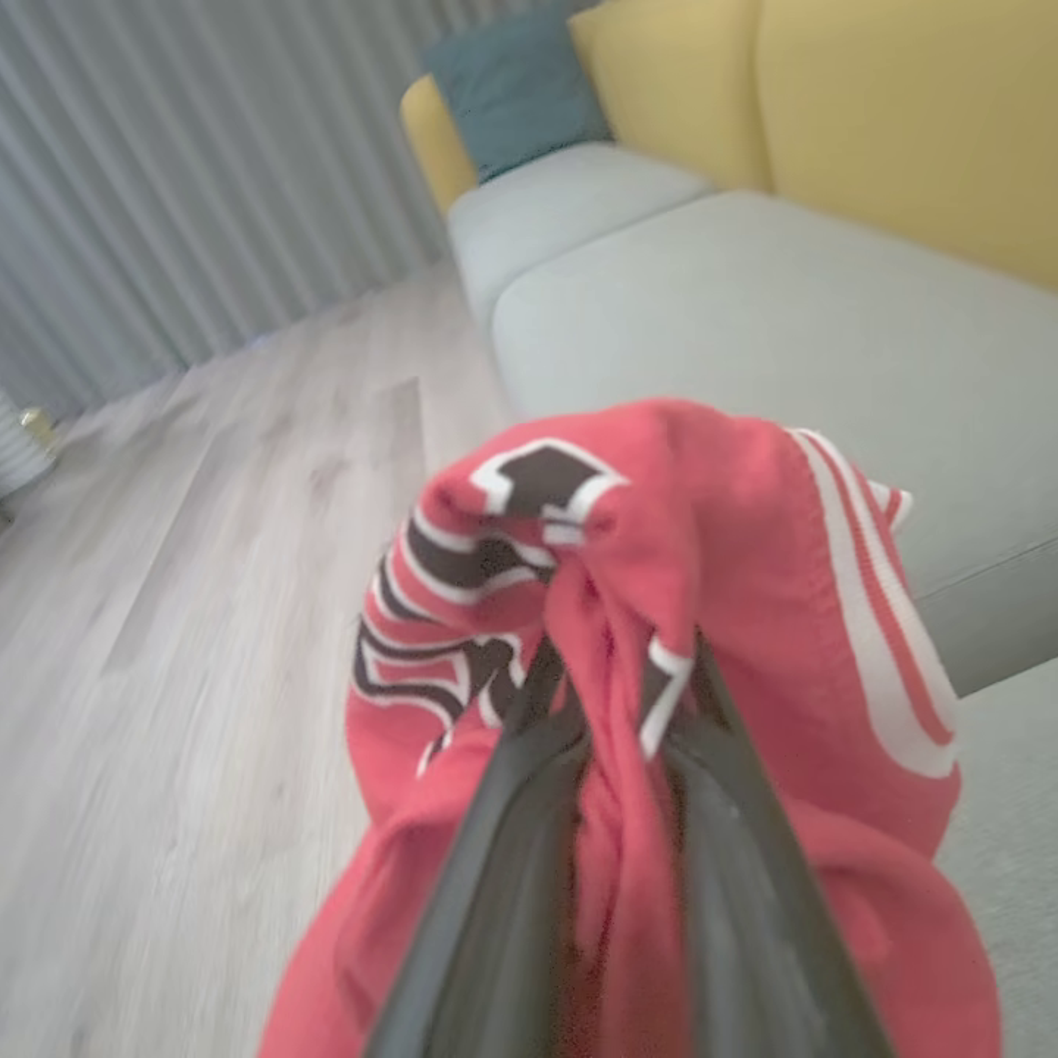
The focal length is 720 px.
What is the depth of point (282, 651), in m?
1.278
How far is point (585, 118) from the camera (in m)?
2.215
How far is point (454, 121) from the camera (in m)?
2.195
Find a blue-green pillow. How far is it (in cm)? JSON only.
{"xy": [506, 68], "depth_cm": 213.6}
